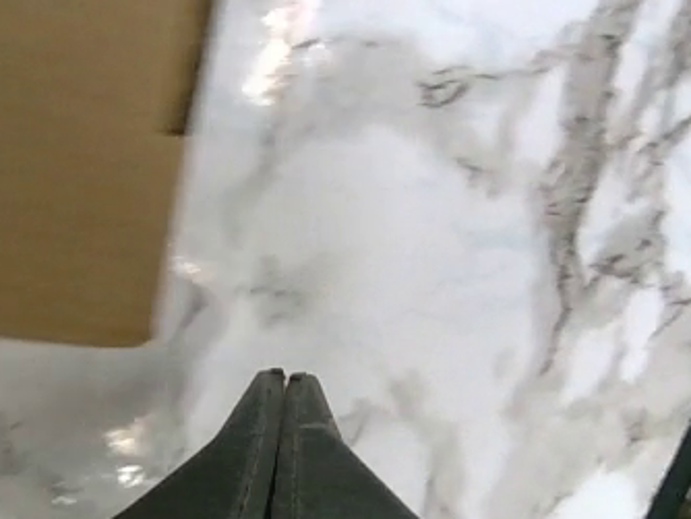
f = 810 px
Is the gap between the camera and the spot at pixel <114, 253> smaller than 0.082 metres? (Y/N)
N.
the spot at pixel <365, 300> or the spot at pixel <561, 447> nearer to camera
spot at pixel <365, 300>
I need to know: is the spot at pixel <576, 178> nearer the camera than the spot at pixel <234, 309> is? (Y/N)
N.
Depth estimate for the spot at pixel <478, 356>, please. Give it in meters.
0.207
